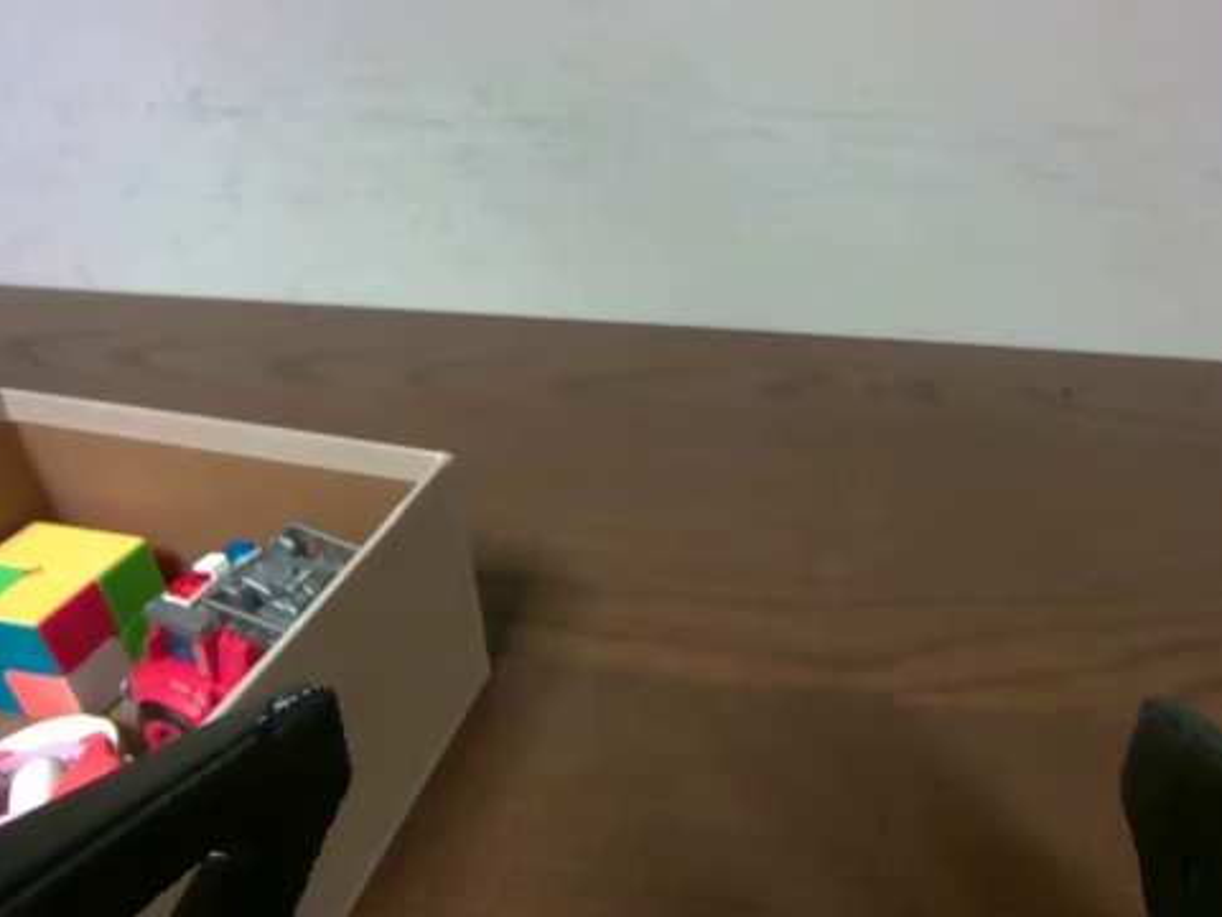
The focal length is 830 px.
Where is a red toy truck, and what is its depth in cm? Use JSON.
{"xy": [230, 607], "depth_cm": 24.3}
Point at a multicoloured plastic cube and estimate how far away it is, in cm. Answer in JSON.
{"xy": [31, 622], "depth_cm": 27.0}
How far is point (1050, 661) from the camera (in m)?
0.34
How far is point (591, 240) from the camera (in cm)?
58.1
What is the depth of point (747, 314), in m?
0.60
